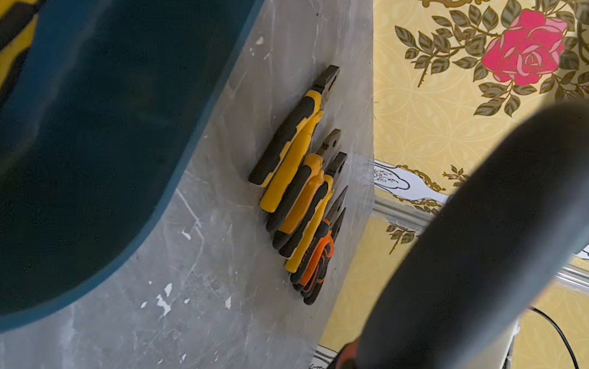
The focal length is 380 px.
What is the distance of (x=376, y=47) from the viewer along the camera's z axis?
618mm

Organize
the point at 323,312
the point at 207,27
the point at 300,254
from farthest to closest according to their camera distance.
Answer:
the point at 323,312 > the point at 300,254 > the point at 207,27

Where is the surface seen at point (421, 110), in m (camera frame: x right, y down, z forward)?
(0.245, -0.133, 0.677)

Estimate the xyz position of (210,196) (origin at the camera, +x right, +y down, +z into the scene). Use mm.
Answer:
(-60, 8, 317)

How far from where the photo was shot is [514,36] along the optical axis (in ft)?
1.55

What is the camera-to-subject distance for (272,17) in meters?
0.32

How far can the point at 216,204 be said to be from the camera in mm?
328

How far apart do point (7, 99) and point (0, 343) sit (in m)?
0.11

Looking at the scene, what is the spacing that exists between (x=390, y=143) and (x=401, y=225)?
0.896ft

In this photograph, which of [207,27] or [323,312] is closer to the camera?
[207,27]

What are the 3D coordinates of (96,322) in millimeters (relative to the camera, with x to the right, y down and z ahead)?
(-110, 74, 257)

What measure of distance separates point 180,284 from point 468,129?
1.824ft

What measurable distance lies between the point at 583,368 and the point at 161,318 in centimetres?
90.7

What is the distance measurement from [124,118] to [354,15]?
363mm

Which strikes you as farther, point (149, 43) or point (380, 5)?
point (380, 5)

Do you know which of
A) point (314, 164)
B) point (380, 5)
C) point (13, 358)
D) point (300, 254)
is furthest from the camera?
point (380, 5)

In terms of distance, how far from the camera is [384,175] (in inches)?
35.99

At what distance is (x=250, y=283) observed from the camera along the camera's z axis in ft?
1.41

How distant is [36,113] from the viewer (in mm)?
185

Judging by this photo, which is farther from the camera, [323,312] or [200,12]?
[323,312]

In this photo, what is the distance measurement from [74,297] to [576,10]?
55.9cm

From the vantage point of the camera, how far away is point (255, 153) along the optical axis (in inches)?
13.98

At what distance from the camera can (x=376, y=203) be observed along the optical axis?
0.99 metres
